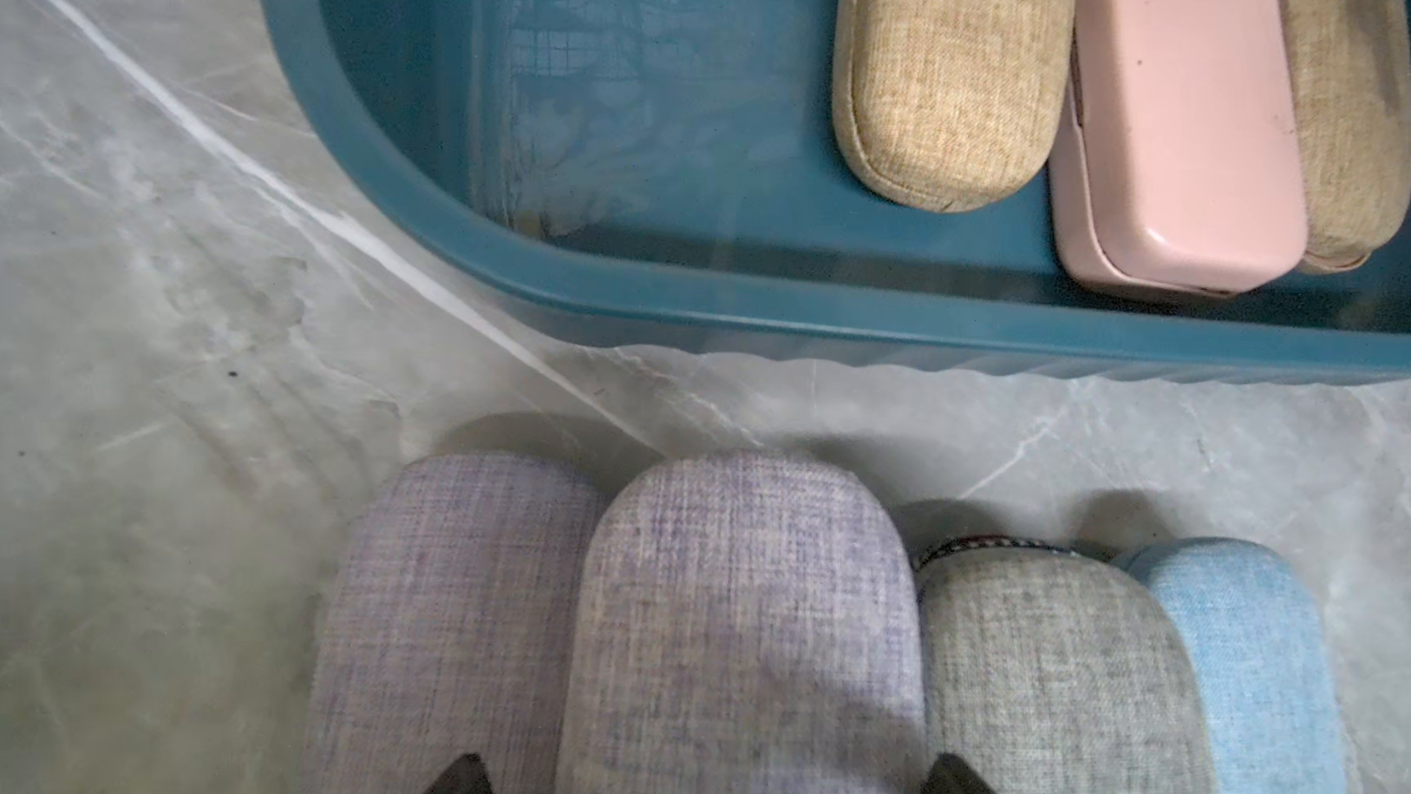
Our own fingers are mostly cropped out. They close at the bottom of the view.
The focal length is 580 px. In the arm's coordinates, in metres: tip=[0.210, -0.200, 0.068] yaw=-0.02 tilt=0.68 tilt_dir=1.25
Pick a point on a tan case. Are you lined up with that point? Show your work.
Tan case: at (953, 21)
Spot straight below the gripper: (704, 792)
Offset right in the image ≈ 0.070 m
Offset up in the image ≈ 0.164 m
Image right, in the arm's axes = (cos(yaw), sin(yaw)) = (cos(-0.02), sin(-0.02)) = (1.000, -0.020)
Image up, in the arm's axes = (-sin(yaw), cos(yaw)) = (0.020, 1.000)
Move = offset right × image right + offset up × image up = 0.070 × (1.000, -0.020) + 0.164 × (0.020, 1.000) = (0.073, 0.163) m
Target = tip + move = (0.210, -0.200) + (0.073, 0.163) = (0.283, -0.037) m
Distance to move = √(0.073² + 0.163²) = 0.179 m
Lined up (within 0.02 m)? 0.179 ≥ 0.02, so no
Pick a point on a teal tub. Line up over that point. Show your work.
Teal tub: at (571, 108)
Spot straight below the gripper: (704, 792)
Offset right in the image ≈ -0.026 m
Offset up in the image ≈ 0.153 m
Image right, in the arm's axes = (cos(yaw), sin(yaw)) = (cos(-0.02), sin(-0.02)) = (1.000, -0.020)
Image up, in the arm's axes = (-sin(yaw), cos(yaw)) = (0.020, 1.000)
Move = offset right × image right + offset up × image up = -0.026 × (1.000, -0.020) + 0.153 × (0.020, 1.000) = (-0.023, 0.154) m
Target = tip + move = (0.210, -0.200) + (-0.023, 0.154) = (0.187, -0.046) m
Distance to move = √((-0.023)² + 0.154²) = 0.156 m
Lined up before the move (within 0.02 m)? 0.156 ≥ 0.02, so no
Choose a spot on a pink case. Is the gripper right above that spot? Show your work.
Pink case: at (1172, 161)
Spot straight below the gripper: (704, 792)
Offset right in the image ≈ 0.143 m
Offset up in the image ≈ 0.141 m
Image right, in the arm's axes = (cos(yaw), sin(yaw)) = (cos(-0.02), sin(-0.02)) = (1.000, -0.020)
Image up, in the arm's axes = (-sin(yaw), cos(yaw)) = (0.020, 1.000)
Move = offset right × image right + offset up × image up = 0.143 × (1.000, -0.020) + 0.141 × (0.020, 1.000) = (0.146, 0.138) m
Target = tip + move = (0.210, -0.200) + (0.146, 0.138) = (0.356, -0.062) m
Distance to move = √(0.146² + 0.138²) = 0.201 m
Lined up (within 0.02 m)? 0.201 ≥ 0.02, so no
